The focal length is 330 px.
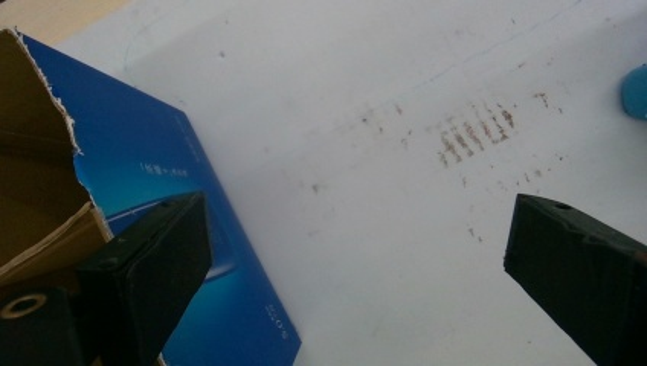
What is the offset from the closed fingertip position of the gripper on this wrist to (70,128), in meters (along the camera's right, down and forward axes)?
(-0.133, -0.034, 0.046)

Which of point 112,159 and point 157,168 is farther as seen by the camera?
point 157,168

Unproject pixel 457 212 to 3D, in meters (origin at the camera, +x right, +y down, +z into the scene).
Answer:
(0.118, 0.026, 0.293)

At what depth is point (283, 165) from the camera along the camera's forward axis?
30.9 cm

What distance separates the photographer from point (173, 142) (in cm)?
26.2

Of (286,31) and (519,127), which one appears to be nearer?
(519,127)

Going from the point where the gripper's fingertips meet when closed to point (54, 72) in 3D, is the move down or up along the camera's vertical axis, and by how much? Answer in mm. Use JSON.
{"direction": "up", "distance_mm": 64}

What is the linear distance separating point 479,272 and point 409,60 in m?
0.20

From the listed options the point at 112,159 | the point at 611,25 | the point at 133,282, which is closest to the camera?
the point at 133,282

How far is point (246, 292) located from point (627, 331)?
232 mm

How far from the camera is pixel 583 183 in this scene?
0.926 ft

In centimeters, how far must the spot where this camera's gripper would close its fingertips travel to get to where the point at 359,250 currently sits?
19.6

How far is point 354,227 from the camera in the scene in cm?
30.2

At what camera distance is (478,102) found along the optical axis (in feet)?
0.96

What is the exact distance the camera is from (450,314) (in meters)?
0.29

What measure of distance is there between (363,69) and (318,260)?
0.18m

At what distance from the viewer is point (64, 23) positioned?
13.52 inches

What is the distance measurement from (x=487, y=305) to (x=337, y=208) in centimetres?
15.7

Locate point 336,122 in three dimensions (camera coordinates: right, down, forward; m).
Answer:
(0.012, -0.056, 0.304)

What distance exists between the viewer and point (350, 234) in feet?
0.99

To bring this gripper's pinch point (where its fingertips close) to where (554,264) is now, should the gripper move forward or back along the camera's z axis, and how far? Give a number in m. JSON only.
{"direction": "back", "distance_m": 0.039}

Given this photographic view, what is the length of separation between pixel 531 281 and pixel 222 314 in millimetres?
179

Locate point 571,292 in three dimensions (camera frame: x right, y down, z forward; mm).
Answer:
(52, 23, 70)

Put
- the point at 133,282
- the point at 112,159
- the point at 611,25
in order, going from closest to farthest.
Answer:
the point at 133,282, the point at 112,159, the point at 611,25

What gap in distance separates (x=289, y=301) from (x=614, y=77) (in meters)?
0.34

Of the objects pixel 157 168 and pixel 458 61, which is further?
pixel 458 61

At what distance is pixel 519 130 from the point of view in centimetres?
28.8
